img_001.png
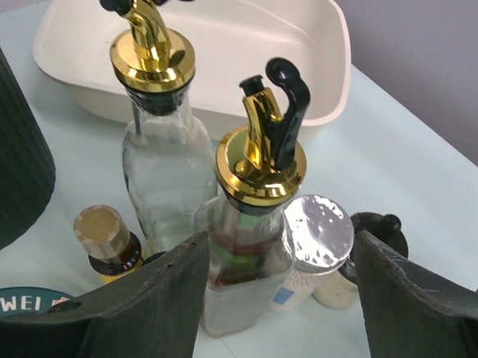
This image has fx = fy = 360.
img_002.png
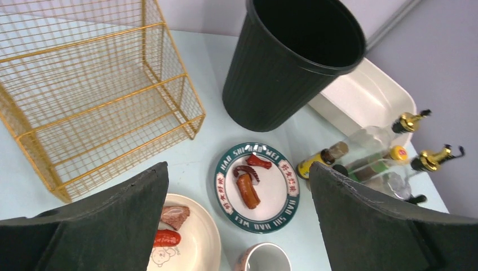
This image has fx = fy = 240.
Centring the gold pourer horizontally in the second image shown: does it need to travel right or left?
Left
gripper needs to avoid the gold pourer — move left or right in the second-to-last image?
Right
